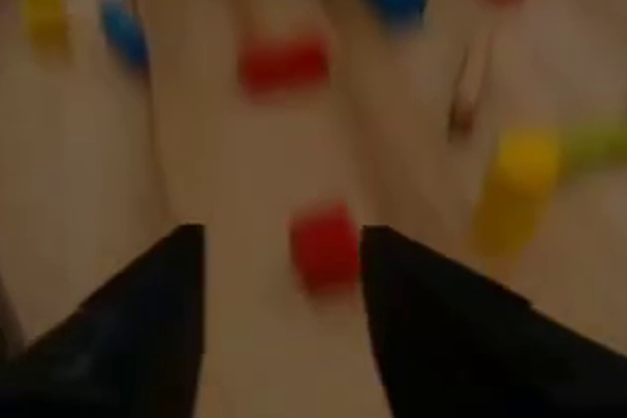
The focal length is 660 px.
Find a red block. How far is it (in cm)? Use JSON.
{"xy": [322, 248], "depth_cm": 31.3}
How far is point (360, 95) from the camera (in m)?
0.417
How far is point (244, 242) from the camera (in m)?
0.351
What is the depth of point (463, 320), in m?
0.072
